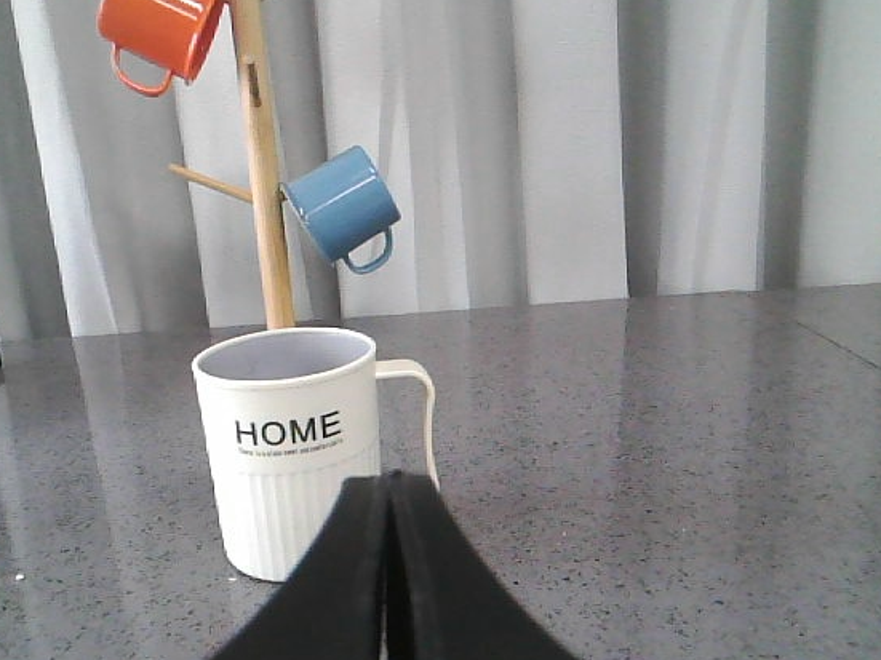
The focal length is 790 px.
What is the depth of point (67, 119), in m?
0.72
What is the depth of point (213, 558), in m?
0.38
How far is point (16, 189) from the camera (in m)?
0.78
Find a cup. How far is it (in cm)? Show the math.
Position in the image: (344, 205)
Opposite edges: (312, 236), (388, 192)
Apparent span = sqrt((388 - 312)**2 + (236 - 192)**2) = 88 px
Real span ~ 6.7 cm
Depth = focal length * real span / apparent span = 790 * 6.7 / 88 = 60.1 cm
